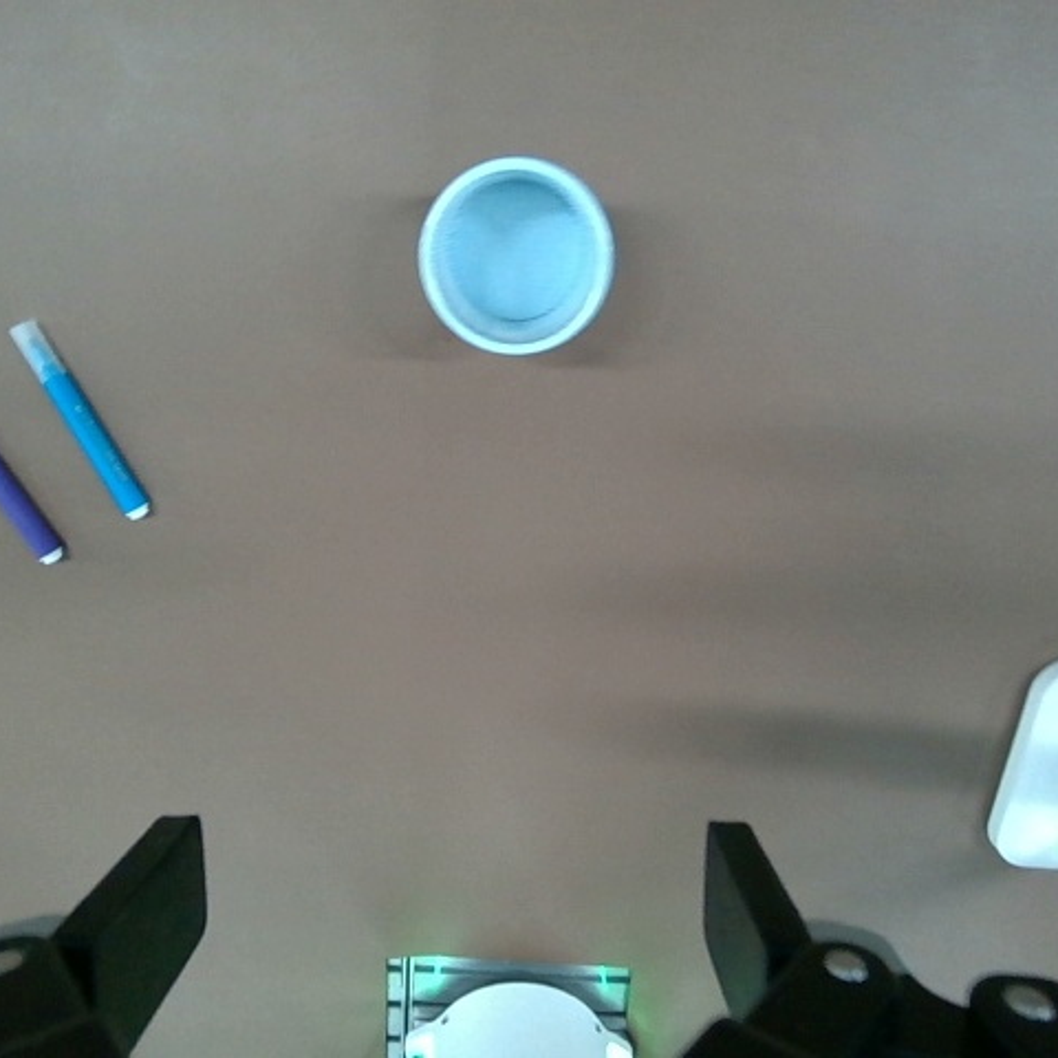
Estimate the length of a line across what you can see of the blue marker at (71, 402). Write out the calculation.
Actual size ≈ 13.4 cm
Edges: (22, 324), (142, 516)
Size in the image = sqrt((142 - 22)^2 + (516 - 324)^2) = 226 px
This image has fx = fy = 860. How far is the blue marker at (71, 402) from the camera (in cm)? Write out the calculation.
Distance from the camera = focal length * actual size / size in the image = 860 * 13.4 / 226 = 51.0 cm
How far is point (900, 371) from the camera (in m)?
0.518
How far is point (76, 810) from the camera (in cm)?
63.5
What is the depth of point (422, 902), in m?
0.662
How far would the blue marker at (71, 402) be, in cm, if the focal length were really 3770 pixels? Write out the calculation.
Distance from the camera = focal length * actual size / size in the image = 3770 * 13.4 / 226 = 223.5 cm
